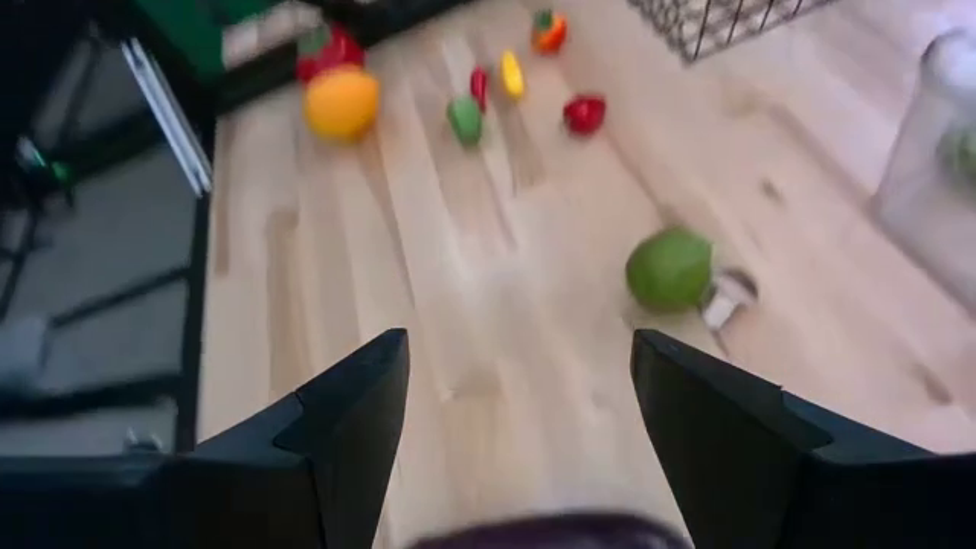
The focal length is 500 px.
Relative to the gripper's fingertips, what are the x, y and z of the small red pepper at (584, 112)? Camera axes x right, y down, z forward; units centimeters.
(6.7, -14.5, 28.0)
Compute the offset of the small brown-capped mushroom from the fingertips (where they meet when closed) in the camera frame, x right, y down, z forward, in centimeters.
(13.2, -1.2, 17.4)
